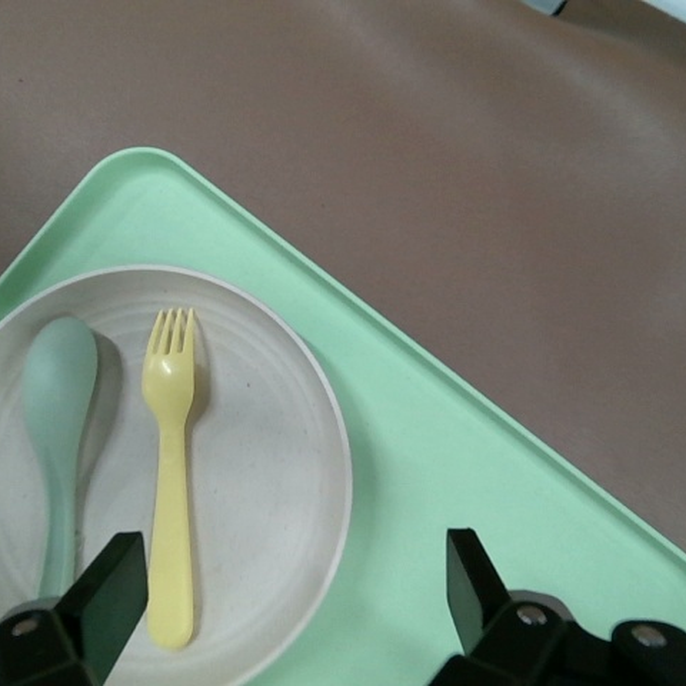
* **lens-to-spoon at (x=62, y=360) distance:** 24.3 cm
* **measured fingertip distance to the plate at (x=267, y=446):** 10.7 cm
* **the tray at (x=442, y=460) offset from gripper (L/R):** 6.4 cm to the right
